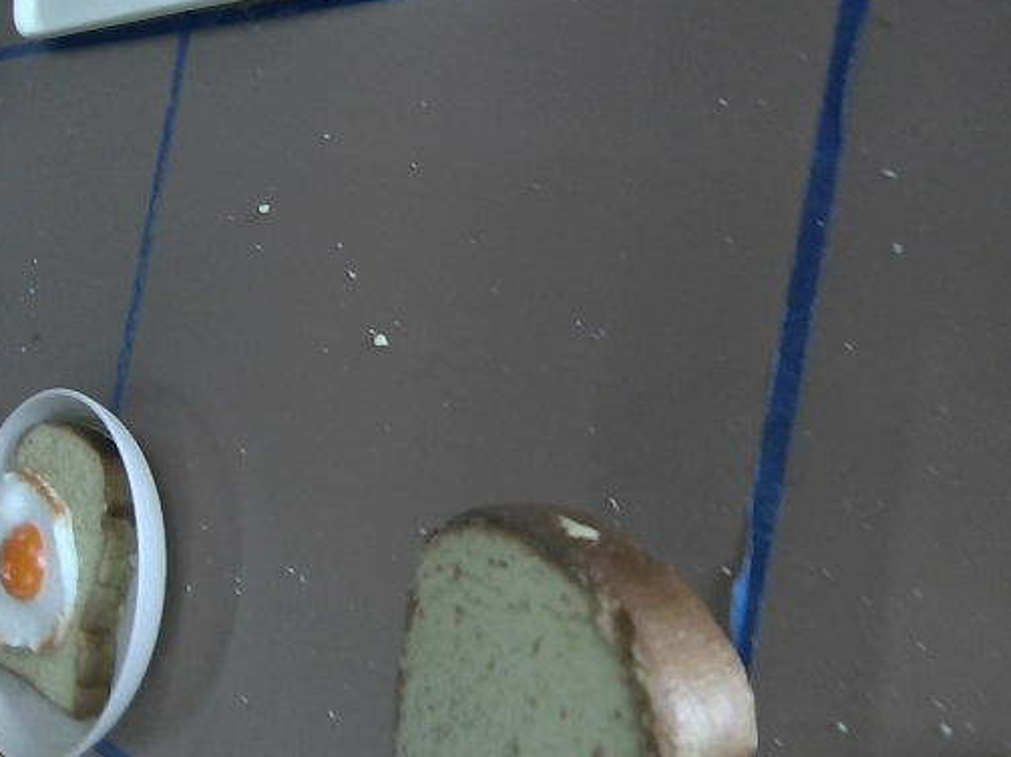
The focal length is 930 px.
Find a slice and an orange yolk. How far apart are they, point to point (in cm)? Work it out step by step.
Slice: pixel (575, 697), depth ≈ 15.0 cm
Orange yolk: pixel (21, 557), depth ≈ 49.4 cm
Gap across the image ≈ 29.7 cm
Depth gap = 49.4 - 15.0 = 34.4 cm
Straight-line distance = sqrt(gap across the image^2 + depth gap^2) = sqrt(29.7^2 + 34.4^2) = 45.4 cm
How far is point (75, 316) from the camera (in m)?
0.57
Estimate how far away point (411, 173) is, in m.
0.41
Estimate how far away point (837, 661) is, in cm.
27.9
